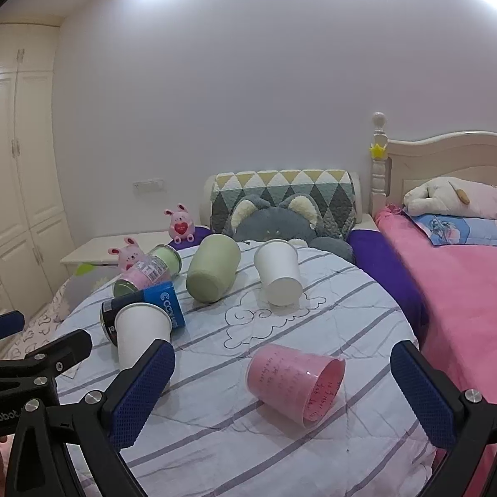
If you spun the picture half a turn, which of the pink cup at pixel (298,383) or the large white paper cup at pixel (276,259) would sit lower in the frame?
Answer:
The large white paper cup
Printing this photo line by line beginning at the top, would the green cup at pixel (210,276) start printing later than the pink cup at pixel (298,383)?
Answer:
No
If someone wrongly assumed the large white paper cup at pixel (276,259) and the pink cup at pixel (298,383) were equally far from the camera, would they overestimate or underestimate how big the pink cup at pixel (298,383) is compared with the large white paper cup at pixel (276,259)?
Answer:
Overestimate
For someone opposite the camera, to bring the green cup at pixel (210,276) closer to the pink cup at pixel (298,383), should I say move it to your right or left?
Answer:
Left
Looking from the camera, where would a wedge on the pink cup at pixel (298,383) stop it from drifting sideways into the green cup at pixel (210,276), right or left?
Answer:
Left
